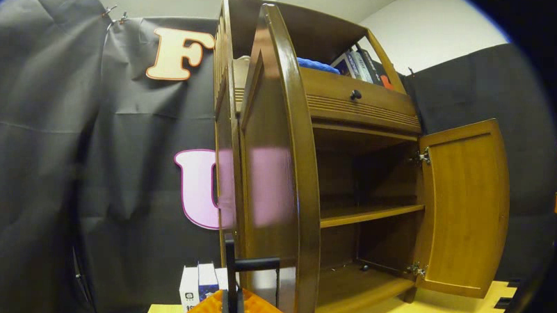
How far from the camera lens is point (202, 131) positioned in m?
0.687

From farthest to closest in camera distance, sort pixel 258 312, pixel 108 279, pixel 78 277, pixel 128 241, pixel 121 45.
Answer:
1. pixel 121 45
2. pixel 128 241
3. pixel 108 279
4. pixel 78 277
5. pixel 258 312

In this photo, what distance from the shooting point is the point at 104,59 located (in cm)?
50.3

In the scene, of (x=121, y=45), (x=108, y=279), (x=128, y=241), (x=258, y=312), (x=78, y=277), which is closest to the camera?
(x=258, y=312)

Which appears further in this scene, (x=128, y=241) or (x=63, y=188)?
(x=128, y=241)

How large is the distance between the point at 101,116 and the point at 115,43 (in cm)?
39.4

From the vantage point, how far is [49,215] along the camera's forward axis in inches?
9.43

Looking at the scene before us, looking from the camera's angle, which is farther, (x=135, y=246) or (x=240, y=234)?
(x=135, y=246)

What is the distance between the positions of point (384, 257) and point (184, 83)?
38.61 inches

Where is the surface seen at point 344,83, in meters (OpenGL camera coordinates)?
(0.160, 0.194, -0.483)

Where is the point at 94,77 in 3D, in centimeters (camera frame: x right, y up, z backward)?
(-48.3, 28.4, -42.7)

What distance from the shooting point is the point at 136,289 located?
17.11 inches

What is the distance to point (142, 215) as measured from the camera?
0.524 meters

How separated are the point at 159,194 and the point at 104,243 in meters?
0.235

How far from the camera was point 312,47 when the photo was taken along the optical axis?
32.17 inches

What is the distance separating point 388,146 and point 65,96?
0.888 metres

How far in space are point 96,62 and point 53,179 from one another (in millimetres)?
426

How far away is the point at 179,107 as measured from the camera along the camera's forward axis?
661mm

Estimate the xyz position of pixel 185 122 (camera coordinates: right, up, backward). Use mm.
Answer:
(-292, 134, -663)

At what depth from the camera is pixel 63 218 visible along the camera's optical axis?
28.0 cm

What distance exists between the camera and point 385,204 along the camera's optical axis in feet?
2.074

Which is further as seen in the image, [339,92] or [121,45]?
[121,45]

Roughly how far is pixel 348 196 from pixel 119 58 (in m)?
1.005
